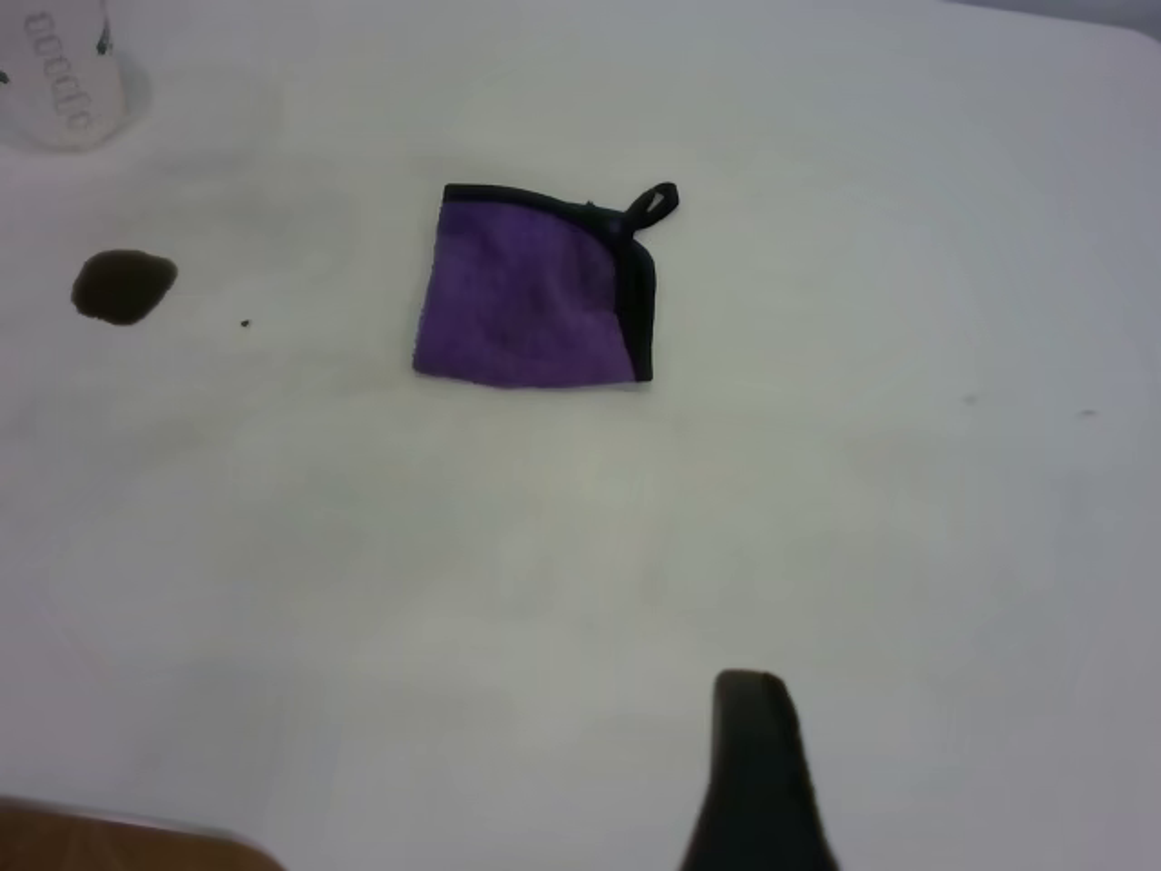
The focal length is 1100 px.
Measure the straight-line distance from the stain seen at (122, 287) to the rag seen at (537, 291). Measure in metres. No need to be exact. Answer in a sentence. Taking depth into account, the stain seen at (122, 287) and the rag seen at (537, 291) are 0.22 metres apart.
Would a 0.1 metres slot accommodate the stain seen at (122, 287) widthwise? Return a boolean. True
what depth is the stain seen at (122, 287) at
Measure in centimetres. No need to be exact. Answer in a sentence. Looking through the camera, the stain seen at (122, 287) is about 58 centimetres away.
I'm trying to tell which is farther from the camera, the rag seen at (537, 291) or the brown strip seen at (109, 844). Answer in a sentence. Of the pair the rag seen at (537, 291) and the brown strip seen at (109, 844), the one farther out is the rag.
